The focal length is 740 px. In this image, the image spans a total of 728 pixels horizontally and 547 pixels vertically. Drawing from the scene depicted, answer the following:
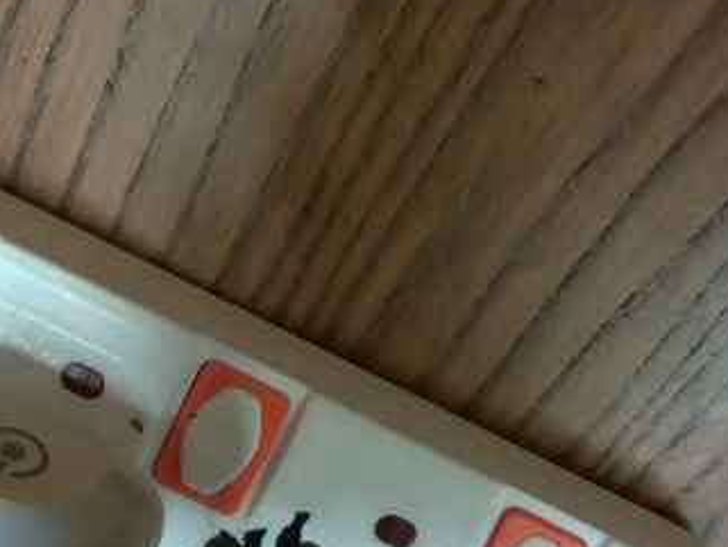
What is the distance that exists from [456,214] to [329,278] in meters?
0.024

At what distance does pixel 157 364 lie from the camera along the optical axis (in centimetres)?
11.0

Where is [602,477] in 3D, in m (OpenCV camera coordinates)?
(0.044, 0.038, 0.141)

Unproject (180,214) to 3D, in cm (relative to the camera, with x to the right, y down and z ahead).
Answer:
(-3.2, -1.0, 12.4)

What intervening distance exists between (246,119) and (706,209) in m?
0.075

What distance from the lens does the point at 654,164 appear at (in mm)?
122

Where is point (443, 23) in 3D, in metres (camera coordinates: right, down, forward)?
(0.012, -0.038, 0.115)

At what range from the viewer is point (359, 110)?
0.390 feet

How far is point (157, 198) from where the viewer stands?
123 mm

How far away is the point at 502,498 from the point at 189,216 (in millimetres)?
69

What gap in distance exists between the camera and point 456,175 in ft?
0.402

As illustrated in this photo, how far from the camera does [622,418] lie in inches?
5.38

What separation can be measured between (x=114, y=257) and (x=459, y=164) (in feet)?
0.193

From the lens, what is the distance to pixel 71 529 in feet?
0.275

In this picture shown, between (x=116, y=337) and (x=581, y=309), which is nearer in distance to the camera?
(x=116, y=337)

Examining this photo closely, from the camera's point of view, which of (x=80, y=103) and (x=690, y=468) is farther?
(x=690, y=468)

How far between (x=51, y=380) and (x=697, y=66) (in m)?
0.109

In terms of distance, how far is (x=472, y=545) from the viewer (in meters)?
0.118

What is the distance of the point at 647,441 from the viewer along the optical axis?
0.453ft

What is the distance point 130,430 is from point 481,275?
0.063 m

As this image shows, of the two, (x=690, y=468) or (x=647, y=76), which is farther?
(x=690, y=468)
